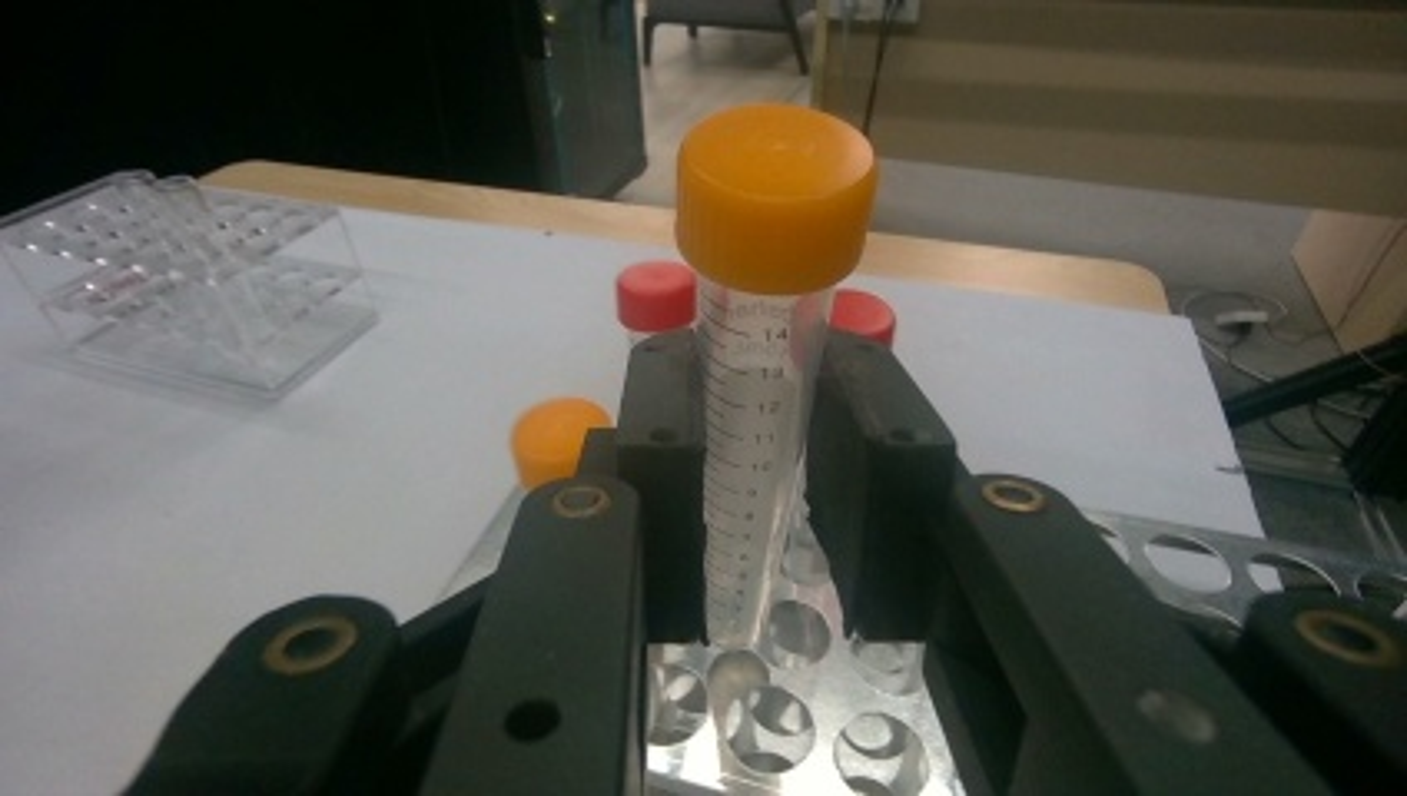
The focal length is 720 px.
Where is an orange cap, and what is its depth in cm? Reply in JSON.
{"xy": [778, 174], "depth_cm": 6.6}
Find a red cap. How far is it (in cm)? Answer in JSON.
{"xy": [857, 306], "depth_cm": 16.4}
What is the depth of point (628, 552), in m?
0.064
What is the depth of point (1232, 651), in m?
0.061
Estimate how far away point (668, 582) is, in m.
0.078
